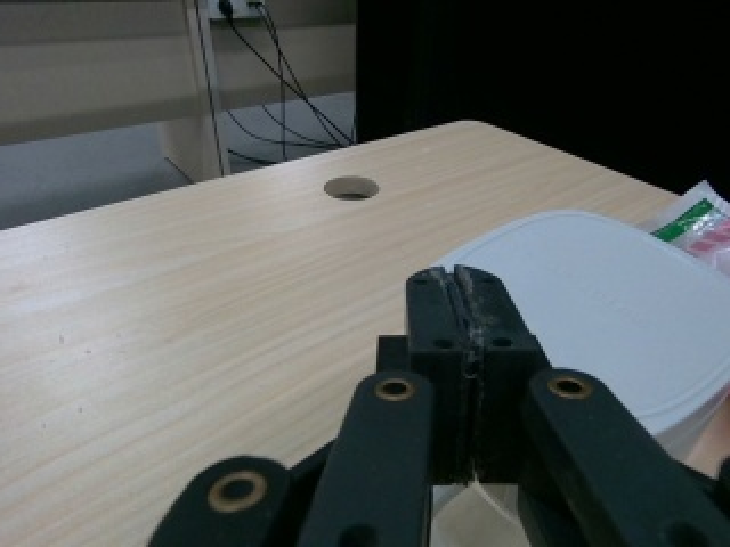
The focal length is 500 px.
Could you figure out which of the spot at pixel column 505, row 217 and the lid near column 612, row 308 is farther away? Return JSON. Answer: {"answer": "spot at pixel column 505, row 217"}
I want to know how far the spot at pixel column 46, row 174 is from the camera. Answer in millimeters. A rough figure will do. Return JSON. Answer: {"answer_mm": 2007}
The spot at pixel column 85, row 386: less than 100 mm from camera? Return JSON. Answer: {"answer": false}
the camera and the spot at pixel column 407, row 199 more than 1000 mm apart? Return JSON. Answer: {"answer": false}
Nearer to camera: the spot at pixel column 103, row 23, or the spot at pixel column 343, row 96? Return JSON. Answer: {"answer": "spot at pixel column 103, row 23"}
